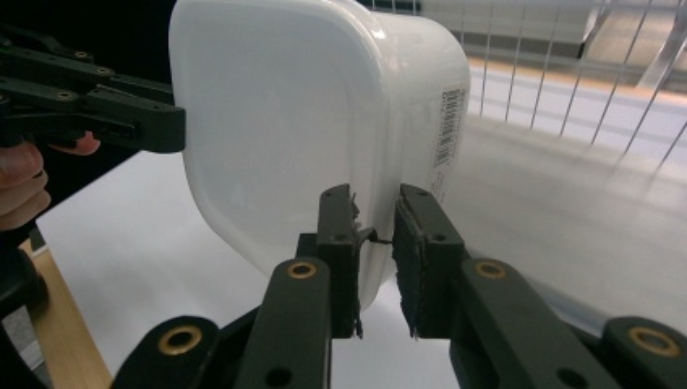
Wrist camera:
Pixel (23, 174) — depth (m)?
0.168

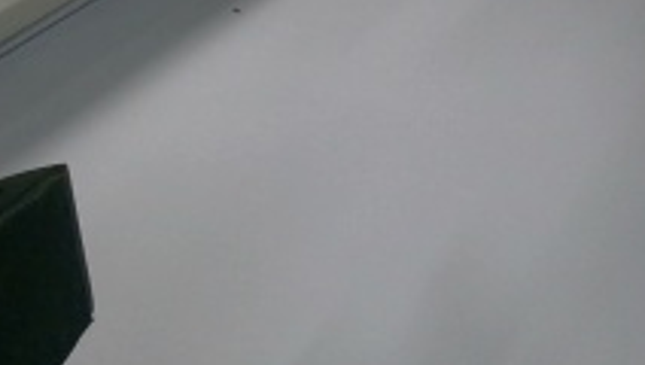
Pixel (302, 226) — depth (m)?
0.178

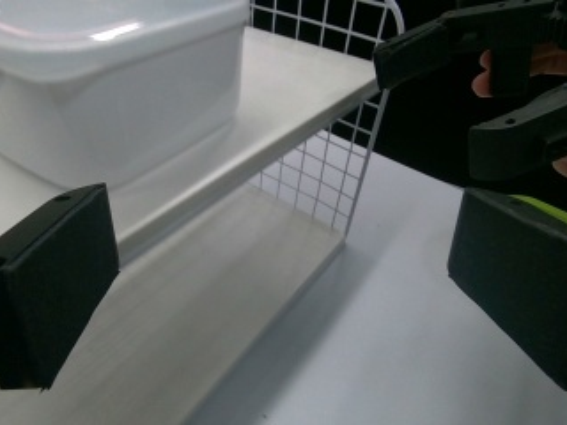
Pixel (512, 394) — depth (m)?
0.329

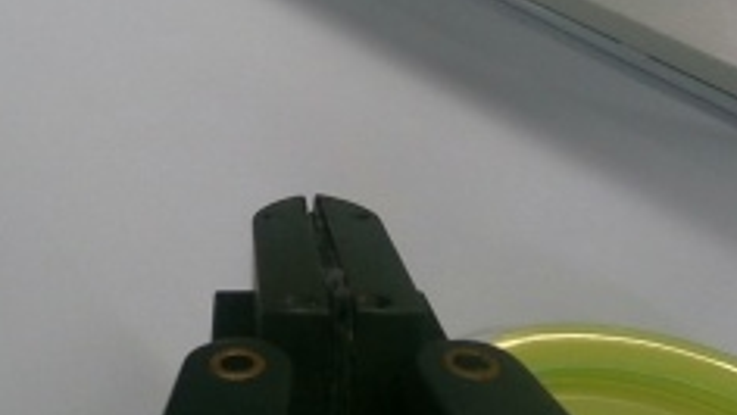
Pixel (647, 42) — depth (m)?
0.223

